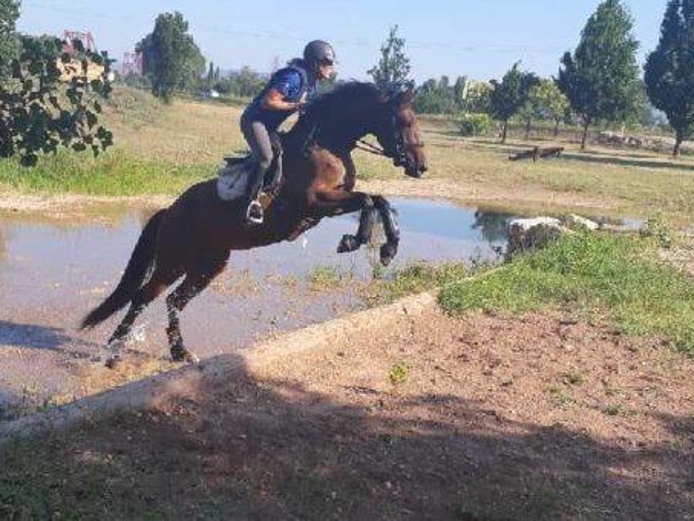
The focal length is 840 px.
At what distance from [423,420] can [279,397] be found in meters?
1.04

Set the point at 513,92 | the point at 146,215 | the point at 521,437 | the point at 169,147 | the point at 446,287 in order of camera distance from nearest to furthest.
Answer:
the point at 521,437, the point at 446,287, the point at 146,215, the point at 169,147, the point at 513,92

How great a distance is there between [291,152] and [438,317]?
2.98m

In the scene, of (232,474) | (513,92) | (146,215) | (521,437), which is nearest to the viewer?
(232,474)

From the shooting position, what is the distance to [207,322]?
8.98m

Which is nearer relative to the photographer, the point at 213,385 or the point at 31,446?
the point at 31,446

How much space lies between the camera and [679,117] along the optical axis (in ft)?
145

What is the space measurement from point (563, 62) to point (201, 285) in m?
42.6

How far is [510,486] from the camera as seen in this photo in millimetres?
4721

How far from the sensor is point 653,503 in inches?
187

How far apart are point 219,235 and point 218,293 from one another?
10.0 ft

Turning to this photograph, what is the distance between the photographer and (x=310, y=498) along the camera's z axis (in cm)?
427

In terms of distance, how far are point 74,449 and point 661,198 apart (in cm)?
2354

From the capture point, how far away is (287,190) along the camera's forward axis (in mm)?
6924

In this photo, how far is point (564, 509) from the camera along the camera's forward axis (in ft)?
14.5

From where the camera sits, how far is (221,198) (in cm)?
706

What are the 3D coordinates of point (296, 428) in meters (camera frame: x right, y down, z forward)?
(-0.32, 1.06, 5.34)

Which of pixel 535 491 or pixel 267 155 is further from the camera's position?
pixel 267 155

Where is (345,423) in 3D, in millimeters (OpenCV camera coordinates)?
(-11, 1075, 5552)

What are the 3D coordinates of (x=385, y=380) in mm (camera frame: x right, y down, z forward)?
(307, 967, 6782)

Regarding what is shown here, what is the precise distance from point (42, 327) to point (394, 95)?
4086 millimetres

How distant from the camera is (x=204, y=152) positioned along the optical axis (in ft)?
88.6
